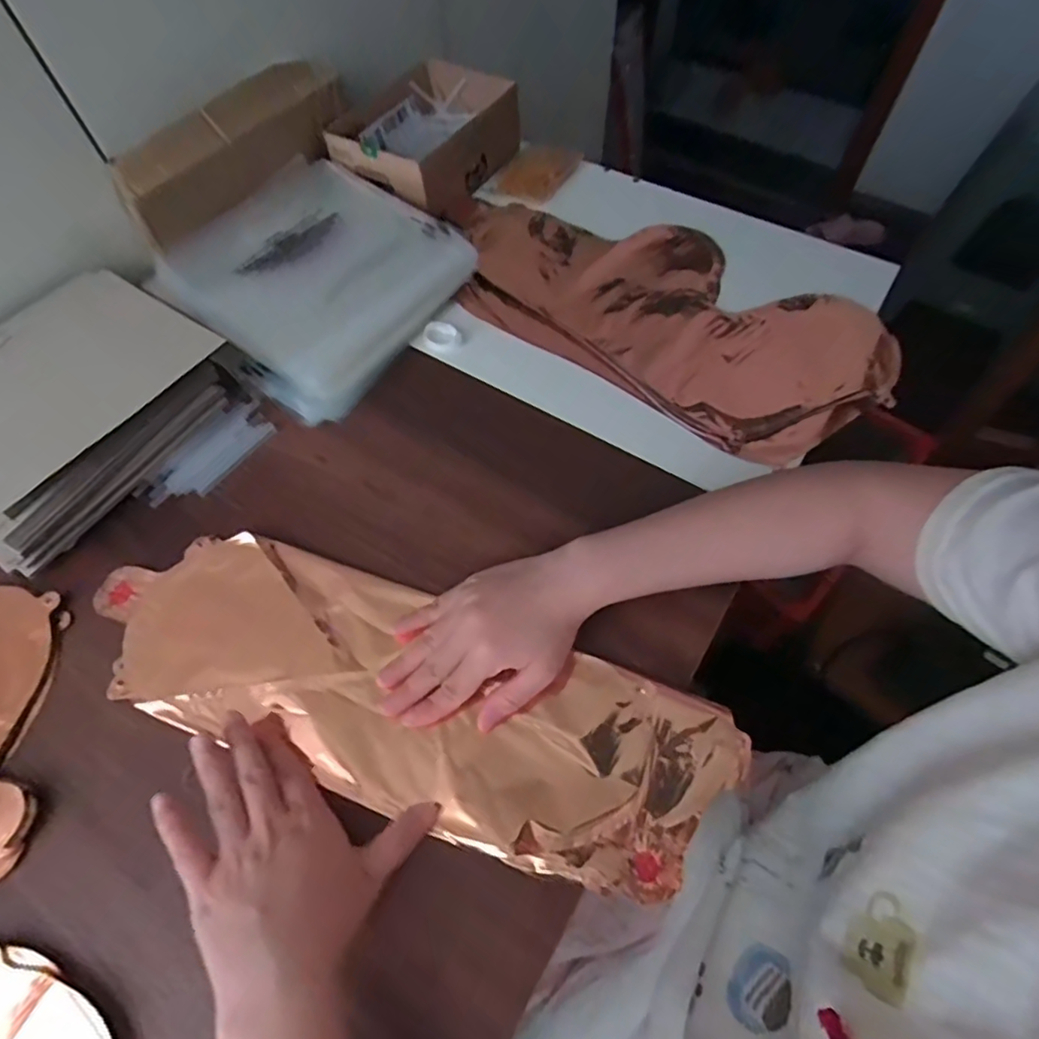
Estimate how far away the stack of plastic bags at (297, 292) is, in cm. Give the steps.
Edge pixels: (448, 224), (284, 406)
Real span ≈ 23.3 cm
Apparent span = √((448 - 284)² + (406 - 224)²) = 245 px
Focal length ≈ 570 px
Depth = focal length × real span / apparent span = 570 × 23.3 / 245 = 54.2 cm
